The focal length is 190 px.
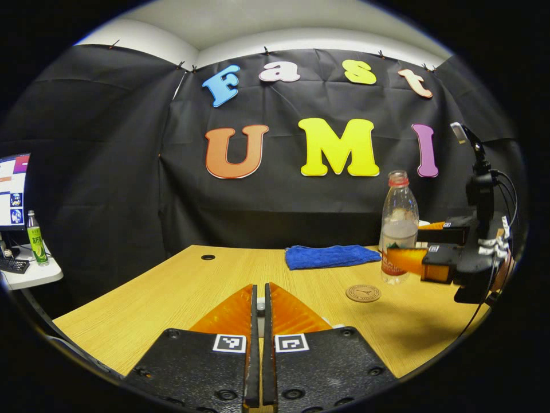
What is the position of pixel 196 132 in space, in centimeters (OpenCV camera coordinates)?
(-41.5, -45.3, 84.5)

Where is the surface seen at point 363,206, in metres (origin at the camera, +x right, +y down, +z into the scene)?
(0.380, 0.000, 0.721)

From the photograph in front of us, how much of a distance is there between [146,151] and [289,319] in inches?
38.82

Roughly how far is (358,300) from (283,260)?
1.123 feet

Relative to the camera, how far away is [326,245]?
0.759 metres

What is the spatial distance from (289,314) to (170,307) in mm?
332

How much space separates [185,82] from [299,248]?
134.7 centimetres

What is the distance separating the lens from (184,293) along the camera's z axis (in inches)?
13.80

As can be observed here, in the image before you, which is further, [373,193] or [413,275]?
[373,193]

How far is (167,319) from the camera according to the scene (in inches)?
9.35

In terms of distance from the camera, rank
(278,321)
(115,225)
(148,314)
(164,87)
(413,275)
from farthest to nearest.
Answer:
1. (164,87)
2. (115,225)
3. (413,275)
4. (148,314)
5. (278,321)

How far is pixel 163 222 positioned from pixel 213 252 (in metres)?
0.363

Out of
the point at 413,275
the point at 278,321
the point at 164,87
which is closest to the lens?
the point at 278,321

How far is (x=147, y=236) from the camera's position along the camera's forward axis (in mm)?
723

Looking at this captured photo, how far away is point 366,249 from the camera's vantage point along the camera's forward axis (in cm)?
66.0

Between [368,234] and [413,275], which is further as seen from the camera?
[368,234]

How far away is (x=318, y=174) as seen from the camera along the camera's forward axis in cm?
75.7

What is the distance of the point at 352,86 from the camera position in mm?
734

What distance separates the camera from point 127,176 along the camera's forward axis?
62.9 centimetres

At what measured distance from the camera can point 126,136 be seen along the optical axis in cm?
59.3

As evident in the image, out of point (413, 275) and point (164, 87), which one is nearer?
point (413, 275)

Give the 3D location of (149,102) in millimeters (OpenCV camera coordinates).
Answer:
(-672, -662, 673)

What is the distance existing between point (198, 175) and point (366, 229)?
825 mm
